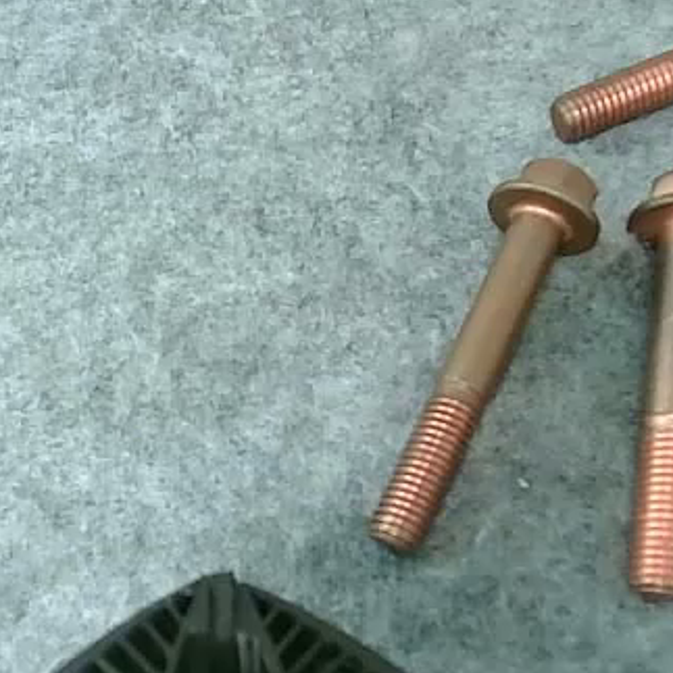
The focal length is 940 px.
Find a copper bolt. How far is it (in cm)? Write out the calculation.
Position in the image: (542, 213)
Edge pixels: (380, 501), (572, 167)
Size in pixels = sqrt((572 - 380)^2 + (501 - 167)^2) = 385 px
Physical size ≈ 6.9 cm
Distance from the camera = focal length * physical size / size in pixels = 940 * 6.9 / 385 = 16.8 cm
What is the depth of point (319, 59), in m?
0.20
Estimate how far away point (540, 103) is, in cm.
19.1
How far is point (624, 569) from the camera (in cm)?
15.7
